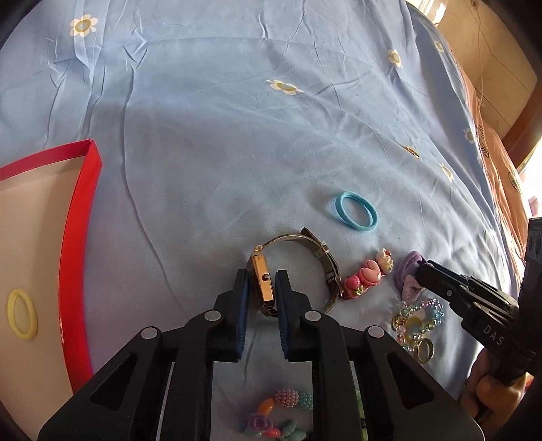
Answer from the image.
Which of the gold rectangular watch at x=263, y=283 and the spot at x=201, y=339 is at the front, depth-wise? The spot at x=201, y=339
What's the distance from my viewpoint to the spot at x=172, y=207? ~13.9 cm
Of the spot at x=152, y=69 and the spot at x=345, y=313, which lies nearer to the camera? The spot at x=345, y=313
I'd like the distance from the camera to the spot at x=267, y=315. ~11.2 cm
Tell me how far into the scene the spot at x=364, y=242 sits, measured from the camera. ~15.0 cm
If I'm looking through this camera, how far away is the spot at x=266, y=318? ~11.3 cm
How far apart, point to point, are the gold rectangular watch at x=263, y=283 and the spot at x=266, y=318? ~2.5 cm
Distance of the spot at x=345, y=313 relative to the spot at x=201, y=339? ~9.9 cm
